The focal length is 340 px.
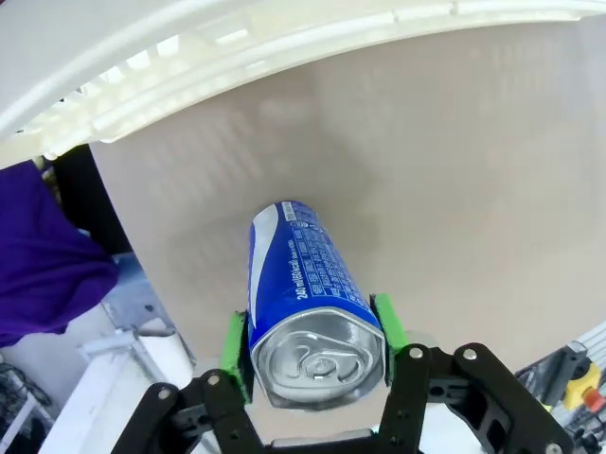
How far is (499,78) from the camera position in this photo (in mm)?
206

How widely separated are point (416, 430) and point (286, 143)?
188 mm

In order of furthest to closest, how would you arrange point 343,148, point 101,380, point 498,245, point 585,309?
point 101,380, point 585,309, point 498,245, point 343,148

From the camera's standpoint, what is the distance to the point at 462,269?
0.260 meters

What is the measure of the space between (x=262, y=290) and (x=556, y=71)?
10.88 inches

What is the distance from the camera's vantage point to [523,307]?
27.7 centimetres

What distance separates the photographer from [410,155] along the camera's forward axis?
0.226m

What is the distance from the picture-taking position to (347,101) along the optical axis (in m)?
0.213

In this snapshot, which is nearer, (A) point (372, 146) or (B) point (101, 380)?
(A) point (372, 146)

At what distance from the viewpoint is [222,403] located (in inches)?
3.63

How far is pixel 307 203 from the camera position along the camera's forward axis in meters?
0.237

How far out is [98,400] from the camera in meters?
1.046

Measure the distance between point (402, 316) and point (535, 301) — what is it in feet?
0.464

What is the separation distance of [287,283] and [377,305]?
0.126 feet

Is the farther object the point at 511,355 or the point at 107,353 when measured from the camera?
the point at 107,353

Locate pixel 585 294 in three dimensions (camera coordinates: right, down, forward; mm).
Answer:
(306, 68, 278)

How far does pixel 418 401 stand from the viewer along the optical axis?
0.273ft

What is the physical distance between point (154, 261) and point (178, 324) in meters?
0.060

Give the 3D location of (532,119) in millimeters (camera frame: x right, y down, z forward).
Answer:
(179, -88, 216)

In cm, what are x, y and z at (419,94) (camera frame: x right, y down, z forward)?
(7.9, -9.4, 21.1)

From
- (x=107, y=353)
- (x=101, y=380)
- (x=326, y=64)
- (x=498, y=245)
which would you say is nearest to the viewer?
(x=326, y=64)

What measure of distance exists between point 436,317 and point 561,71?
0.779ft

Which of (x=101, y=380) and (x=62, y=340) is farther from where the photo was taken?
(x=62, y=340)
